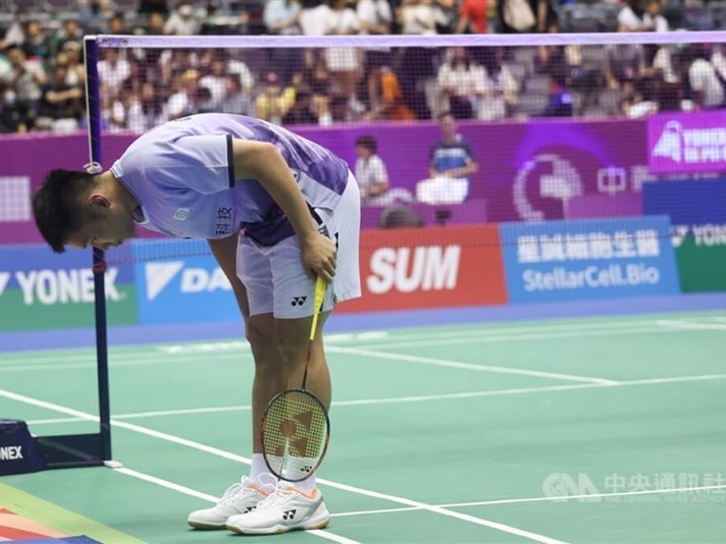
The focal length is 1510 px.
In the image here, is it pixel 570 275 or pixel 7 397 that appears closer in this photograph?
pixel 7 397

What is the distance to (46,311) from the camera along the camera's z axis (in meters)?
14.9

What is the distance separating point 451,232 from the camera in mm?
15662

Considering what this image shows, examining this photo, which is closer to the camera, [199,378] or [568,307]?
[199,378]

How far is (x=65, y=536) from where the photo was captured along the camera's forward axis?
20.8ft

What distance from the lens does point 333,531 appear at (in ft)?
21.0

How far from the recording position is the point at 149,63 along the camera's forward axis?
1632 centimetres

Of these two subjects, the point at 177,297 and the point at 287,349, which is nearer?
the point at 287,349

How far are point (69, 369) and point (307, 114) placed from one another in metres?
5.22

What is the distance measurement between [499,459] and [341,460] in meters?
0.86

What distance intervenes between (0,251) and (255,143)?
9.17 metres

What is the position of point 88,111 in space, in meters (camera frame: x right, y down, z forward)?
(-1.46, -0.85, 8.03)

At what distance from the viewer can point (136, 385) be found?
11.6 meters

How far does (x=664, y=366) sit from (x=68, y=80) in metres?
9.88

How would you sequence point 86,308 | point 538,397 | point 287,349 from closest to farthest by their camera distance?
point 287,349 < point 538,397 < point 86,308

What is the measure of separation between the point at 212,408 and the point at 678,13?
1542cm

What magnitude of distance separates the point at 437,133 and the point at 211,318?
9.87 ft

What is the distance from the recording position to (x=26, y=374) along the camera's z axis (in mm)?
12287

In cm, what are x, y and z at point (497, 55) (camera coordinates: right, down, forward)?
(167, -270, 1889)

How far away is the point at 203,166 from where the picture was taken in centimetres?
605

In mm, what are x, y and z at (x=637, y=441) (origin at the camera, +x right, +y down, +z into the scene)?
(1562, 965, 8606)

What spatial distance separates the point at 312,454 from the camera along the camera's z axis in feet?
20.6

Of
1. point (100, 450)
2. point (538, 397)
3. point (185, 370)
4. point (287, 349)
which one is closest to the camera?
point (287, 349)
